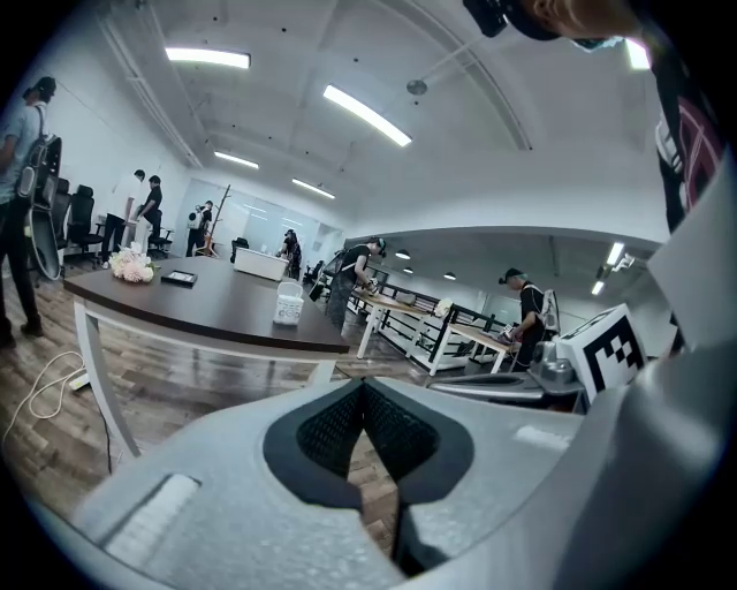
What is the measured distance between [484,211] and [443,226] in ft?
2.223

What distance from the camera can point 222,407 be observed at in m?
0.753

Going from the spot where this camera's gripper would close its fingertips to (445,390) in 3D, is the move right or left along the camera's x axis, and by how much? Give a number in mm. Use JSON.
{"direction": "right", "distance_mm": 65}

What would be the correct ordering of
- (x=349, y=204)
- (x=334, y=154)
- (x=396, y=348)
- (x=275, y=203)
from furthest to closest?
(x=349, y=204)
(x=275, y=203)
(x=334, y=154)
(x=396, y=348)

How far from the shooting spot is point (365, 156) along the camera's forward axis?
11.249 feet

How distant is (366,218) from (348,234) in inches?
42.25

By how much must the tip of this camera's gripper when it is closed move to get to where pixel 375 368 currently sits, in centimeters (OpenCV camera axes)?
(11.5, 83.5, 183.2)

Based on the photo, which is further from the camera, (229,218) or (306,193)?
(306,193)

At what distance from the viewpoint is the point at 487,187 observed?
6.554ft

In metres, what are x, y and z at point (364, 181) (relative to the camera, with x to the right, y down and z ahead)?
(-0.028, -3.254, 4.588)

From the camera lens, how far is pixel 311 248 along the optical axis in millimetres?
5396

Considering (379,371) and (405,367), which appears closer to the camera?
(379,371)

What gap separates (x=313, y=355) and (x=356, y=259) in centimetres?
178.2

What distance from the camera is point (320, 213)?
5.245m

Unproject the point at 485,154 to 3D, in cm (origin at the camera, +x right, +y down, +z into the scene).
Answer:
(190.6, -219.1, 200.7)

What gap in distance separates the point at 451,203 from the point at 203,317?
10.538 ft

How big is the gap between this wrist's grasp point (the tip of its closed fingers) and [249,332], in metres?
0.354

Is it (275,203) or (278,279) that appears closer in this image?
(278,279)

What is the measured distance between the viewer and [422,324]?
248.6 centimetres

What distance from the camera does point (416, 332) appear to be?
2504mm

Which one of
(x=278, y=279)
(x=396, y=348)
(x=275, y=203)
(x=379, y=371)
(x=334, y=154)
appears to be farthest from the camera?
(x=275, y=203)

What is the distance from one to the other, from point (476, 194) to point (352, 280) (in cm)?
225.1

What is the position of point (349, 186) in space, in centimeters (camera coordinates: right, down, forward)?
(-50.9, -341.2, 505.3)

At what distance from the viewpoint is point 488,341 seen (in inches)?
66.96

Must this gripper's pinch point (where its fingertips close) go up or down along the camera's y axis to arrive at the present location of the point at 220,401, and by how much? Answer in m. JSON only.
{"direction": "down", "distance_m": 0.620}

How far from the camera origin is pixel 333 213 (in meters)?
5.439

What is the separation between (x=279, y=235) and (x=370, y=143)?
3.511 meters
